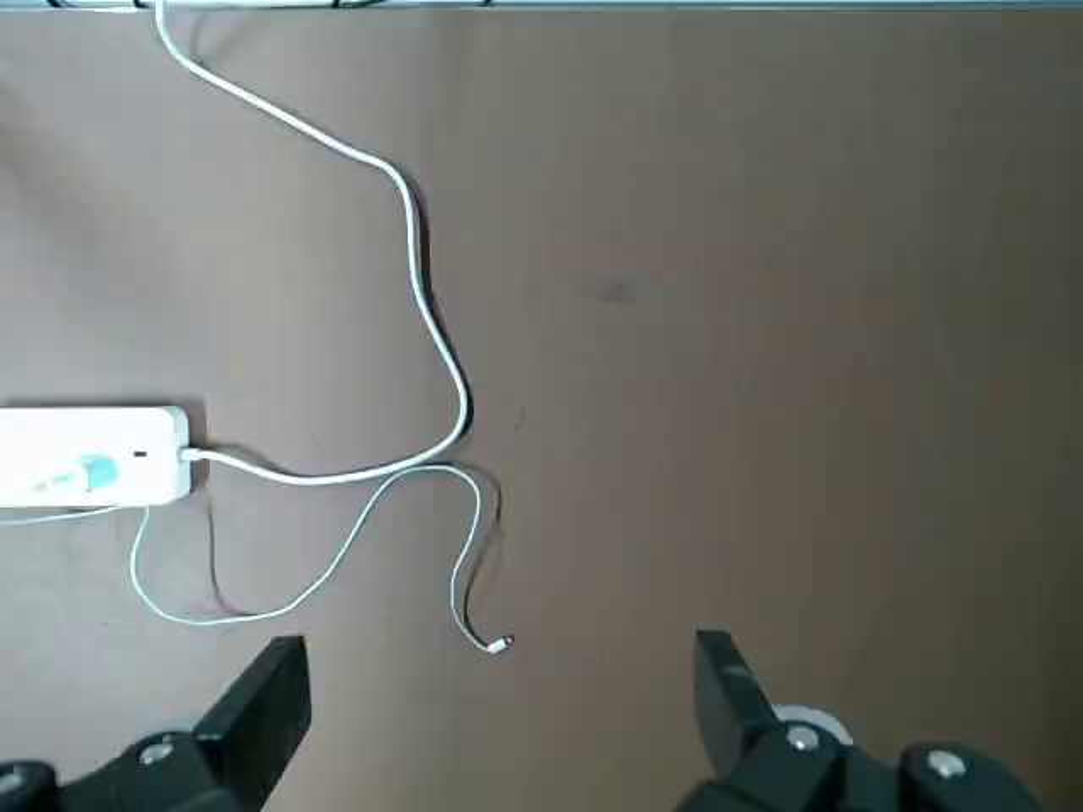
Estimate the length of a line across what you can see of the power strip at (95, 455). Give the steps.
Physical span ~ 8.8 cm
Edge pixels: (95, 408), (95, 506)
Span in the image = 506 - 408 = 98 px
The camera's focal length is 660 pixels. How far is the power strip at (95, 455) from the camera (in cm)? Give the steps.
Distance = focal length * physical span / span in the image = 660 * 8.8 / 98 = 59.3 cm
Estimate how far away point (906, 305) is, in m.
0.627
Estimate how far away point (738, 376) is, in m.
0.626
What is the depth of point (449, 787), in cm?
64.2
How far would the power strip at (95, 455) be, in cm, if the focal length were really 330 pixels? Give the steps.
Distance = focal length * physical span / span in the image = 330 * 8.8 / 98 = 29.6 cm
